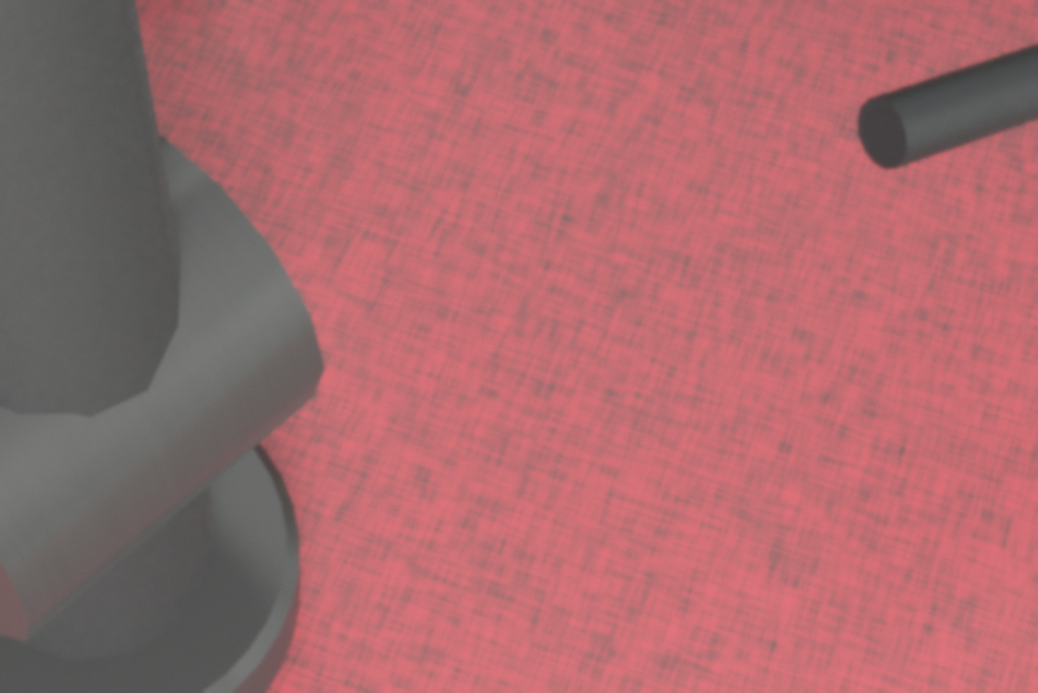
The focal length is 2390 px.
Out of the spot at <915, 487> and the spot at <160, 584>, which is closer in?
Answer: The spot at <160, 584>
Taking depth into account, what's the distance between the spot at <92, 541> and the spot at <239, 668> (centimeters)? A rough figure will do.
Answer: 12 centimeters
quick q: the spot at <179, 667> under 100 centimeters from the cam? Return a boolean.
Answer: True
